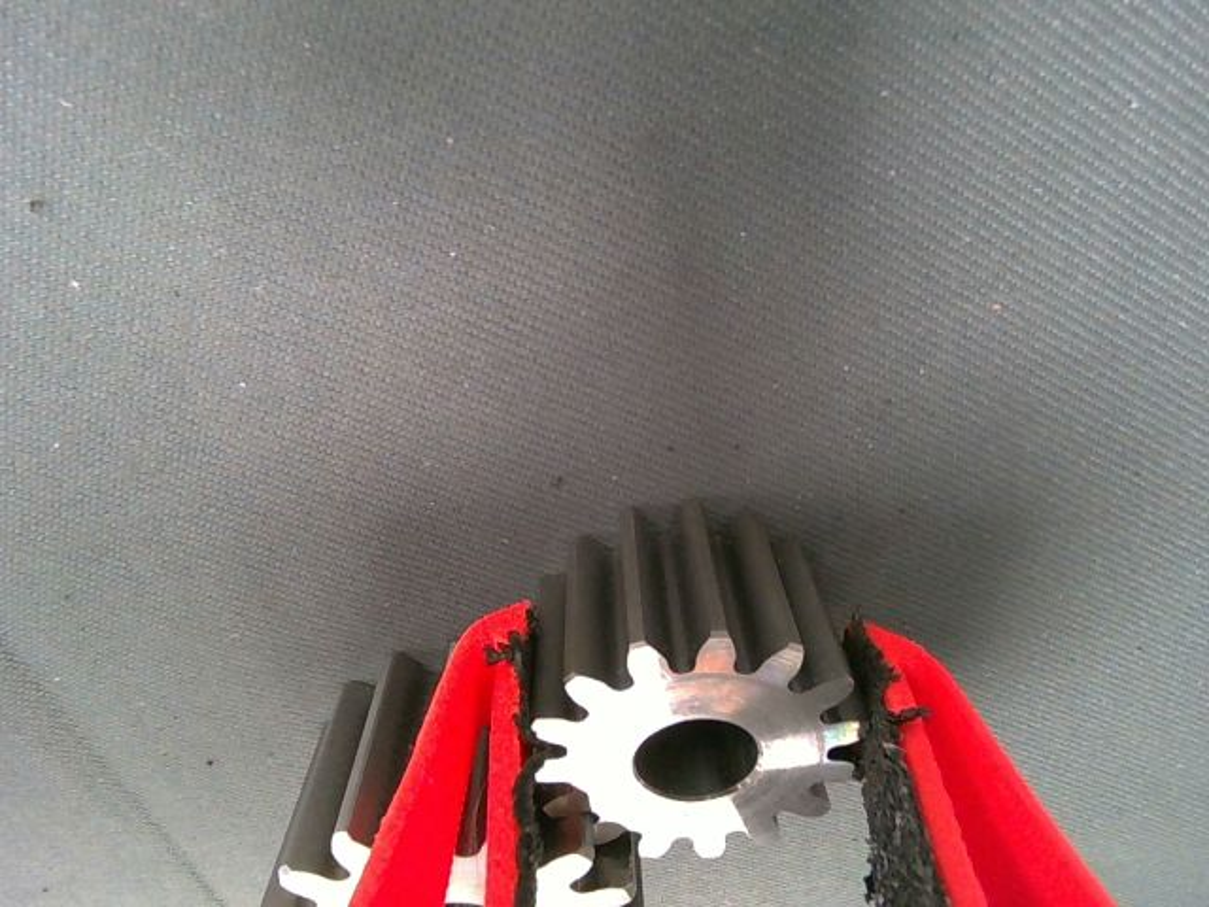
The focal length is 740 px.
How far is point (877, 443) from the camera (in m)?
0.097
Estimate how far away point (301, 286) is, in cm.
8.2
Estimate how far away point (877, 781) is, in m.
0.081
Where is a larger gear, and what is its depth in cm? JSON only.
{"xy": [690, 647], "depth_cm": 7.9}
